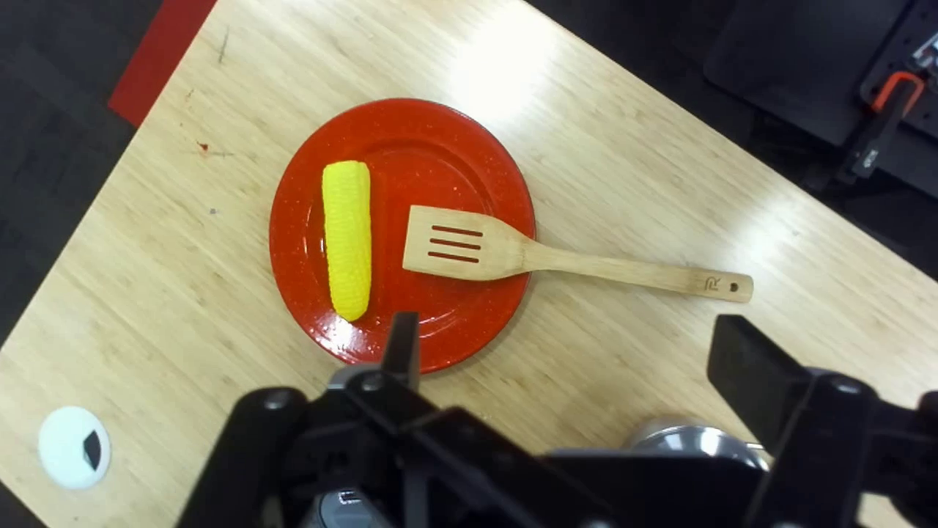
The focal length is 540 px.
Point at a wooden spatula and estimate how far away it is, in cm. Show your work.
Position in the image: (467, 246)
Edges: (407, 237), (753, 286)
Apparent size = √((753 - 407)² + (286 - 237)²) = 349 px
True size ≈ 29.9 cm
Depth = focal length · true size / apparent size = 540 · 29.9 / 349 = 46.3 cm
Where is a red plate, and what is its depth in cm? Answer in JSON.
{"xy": [441, 166], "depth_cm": 50.3}
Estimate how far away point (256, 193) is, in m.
0.544
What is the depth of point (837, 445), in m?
0.090
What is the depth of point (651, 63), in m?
1.290
